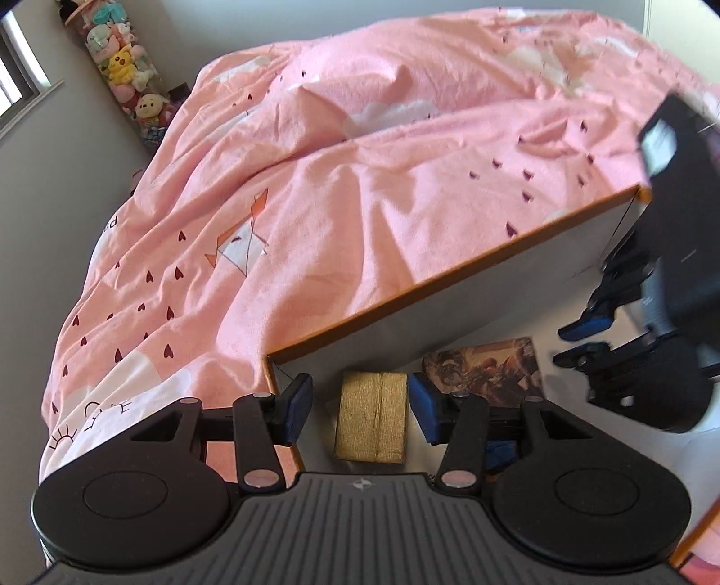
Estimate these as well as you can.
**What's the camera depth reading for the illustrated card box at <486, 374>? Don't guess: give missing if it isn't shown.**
0.230 m

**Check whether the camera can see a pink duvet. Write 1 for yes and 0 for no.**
1

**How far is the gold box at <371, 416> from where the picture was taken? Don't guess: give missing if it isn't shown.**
0.196 m

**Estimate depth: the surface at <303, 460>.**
0.140 m

